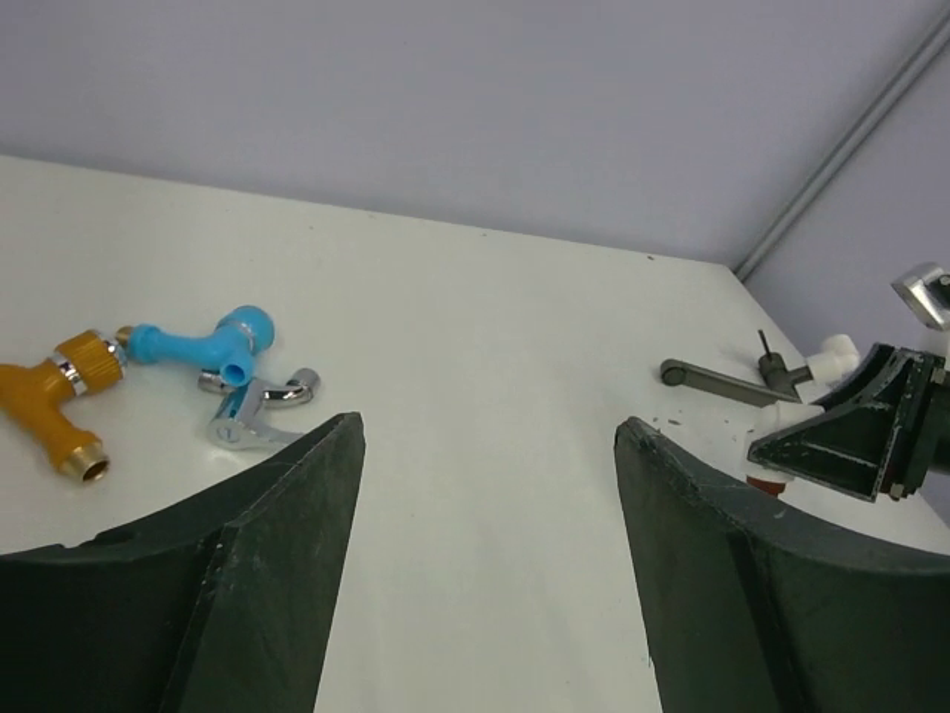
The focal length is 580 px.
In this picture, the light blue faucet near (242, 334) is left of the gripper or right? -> left
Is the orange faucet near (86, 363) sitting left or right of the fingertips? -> left
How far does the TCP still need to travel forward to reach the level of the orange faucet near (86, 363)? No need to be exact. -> around 150 mm
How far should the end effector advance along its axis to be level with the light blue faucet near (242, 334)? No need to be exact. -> around 201 mm
